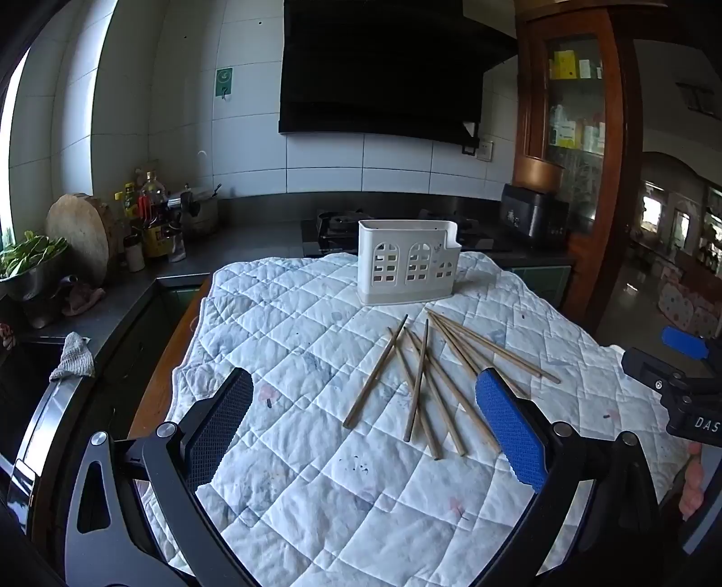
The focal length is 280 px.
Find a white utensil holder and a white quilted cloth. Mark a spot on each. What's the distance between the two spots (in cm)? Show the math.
White utensil holder: at (407, 259), depth ≈ 47.9 cm
White quilted cloth: at (314, 502), depth ≈ 19.4 cm
Gap across the image ≈ 27.1 cm
Depth gap = 47.9 − 19.4 = 28.5 cm
Distance = √(gap across the image² + depth gap²) = √(27.1² + 28.5²) = 39.3 cm
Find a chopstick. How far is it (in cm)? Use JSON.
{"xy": [364, 392], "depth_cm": 31.8}
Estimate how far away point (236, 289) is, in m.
0.539
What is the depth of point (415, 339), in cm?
41.8
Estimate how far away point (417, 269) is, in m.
0.494
